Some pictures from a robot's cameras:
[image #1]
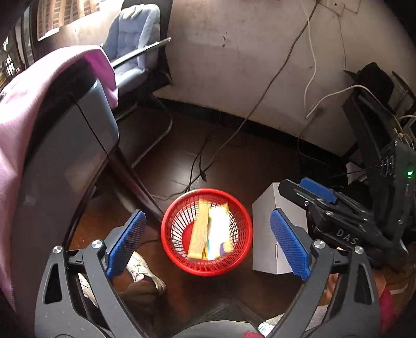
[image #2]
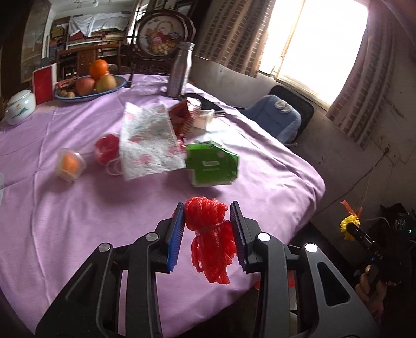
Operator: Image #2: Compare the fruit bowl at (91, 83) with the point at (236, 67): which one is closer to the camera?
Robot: the fruit bowl at (91, 83)
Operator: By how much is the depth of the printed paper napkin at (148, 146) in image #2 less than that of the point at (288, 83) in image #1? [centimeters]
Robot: 45.9 cm
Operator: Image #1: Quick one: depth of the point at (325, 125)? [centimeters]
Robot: about 77.2 cm
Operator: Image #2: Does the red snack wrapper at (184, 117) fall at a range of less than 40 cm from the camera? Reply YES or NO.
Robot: YES
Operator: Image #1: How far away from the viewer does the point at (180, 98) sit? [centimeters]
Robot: about 96.9 cm
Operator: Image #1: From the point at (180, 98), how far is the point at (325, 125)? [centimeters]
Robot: about 94.4 cm
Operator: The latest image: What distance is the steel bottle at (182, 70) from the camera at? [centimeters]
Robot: about 47.8 cm
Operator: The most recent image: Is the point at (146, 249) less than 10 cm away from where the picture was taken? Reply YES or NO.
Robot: YES
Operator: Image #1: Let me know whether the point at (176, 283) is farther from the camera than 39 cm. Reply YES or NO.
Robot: YES
